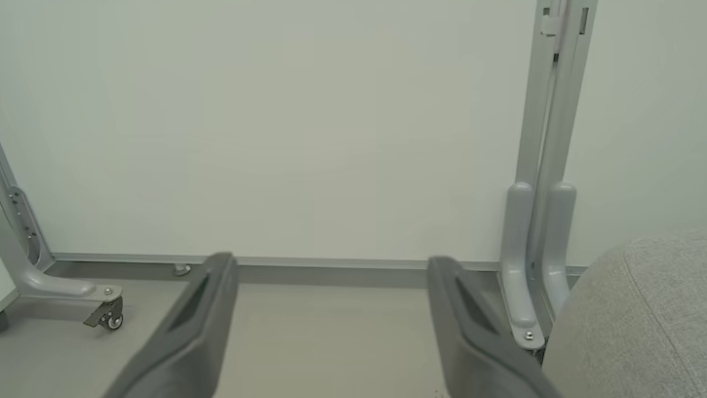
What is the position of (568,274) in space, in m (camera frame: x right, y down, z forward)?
(0.379, 0.136, 0.873)

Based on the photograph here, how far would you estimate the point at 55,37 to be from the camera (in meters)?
0.770

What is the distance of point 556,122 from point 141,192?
73.5cm

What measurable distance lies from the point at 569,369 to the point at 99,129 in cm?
81.8

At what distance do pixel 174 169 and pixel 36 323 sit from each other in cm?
43.6

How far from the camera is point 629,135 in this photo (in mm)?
760

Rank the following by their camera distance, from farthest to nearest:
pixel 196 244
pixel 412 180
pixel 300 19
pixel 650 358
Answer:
pixel 196 244 → pixel 412 180 → pixel 300 19 → pixel 650 358

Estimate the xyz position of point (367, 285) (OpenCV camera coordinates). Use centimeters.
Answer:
(2.7, 17.5, 95.7)

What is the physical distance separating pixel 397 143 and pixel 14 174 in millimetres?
754

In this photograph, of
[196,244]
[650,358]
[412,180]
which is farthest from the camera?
[196,244]

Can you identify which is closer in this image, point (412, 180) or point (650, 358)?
point (650, 358)

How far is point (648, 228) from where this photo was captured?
0.818 m

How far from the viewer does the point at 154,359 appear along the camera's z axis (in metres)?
0.077

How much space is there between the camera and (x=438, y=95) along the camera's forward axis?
764 mm

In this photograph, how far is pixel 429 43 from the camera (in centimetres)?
73.3

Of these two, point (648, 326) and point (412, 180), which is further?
point (412, 180)

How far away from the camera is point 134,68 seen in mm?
784

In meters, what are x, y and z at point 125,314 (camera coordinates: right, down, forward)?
(-0.455, 0.231, 0.904)

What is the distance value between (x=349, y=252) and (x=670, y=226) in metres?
0.533

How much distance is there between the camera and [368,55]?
74.7 cm

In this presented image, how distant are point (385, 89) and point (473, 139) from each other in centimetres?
16.2

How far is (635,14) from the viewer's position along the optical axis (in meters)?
0.689

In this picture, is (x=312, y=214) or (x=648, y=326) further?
(x=312, y=214)
